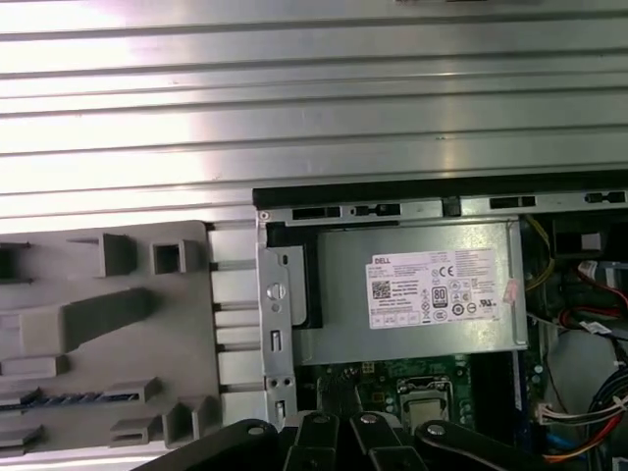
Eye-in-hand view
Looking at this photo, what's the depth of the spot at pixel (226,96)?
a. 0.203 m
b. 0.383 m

b.

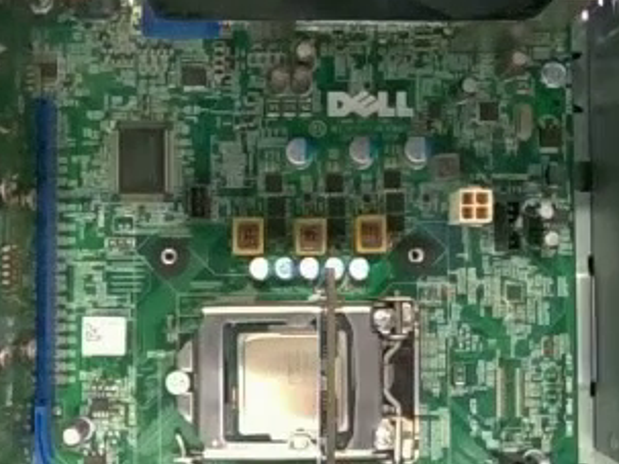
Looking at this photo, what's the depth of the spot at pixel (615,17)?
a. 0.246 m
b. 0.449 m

a.

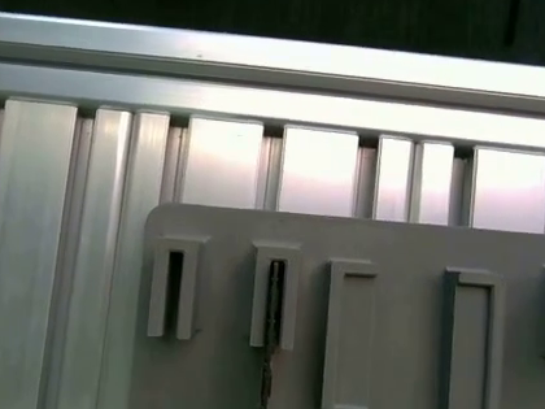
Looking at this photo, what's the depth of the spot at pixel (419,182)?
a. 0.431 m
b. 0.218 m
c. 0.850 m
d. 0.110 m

b.

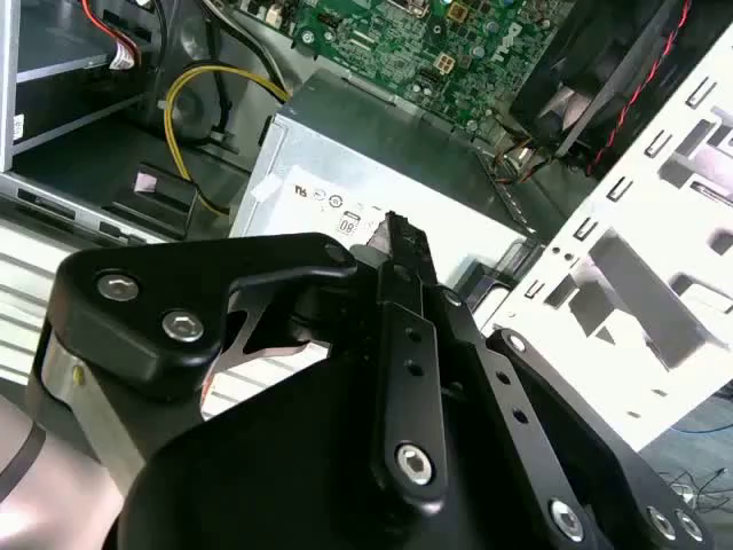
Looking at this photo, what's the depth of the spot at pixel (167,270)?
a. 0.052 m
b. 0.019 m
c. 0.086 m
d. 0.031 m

c.

